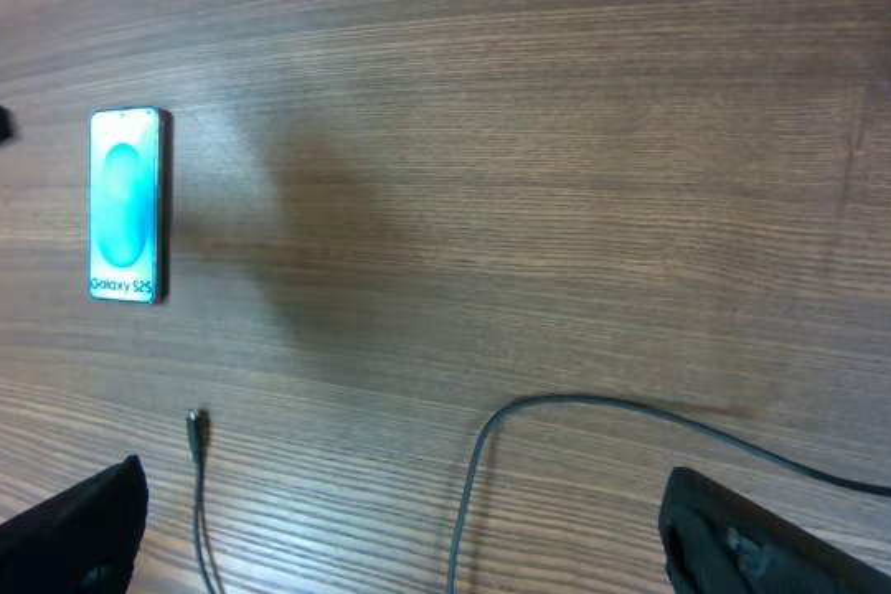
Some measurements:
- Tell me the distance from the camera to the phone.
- 15.9 in
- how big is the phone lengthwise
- 5.7 in
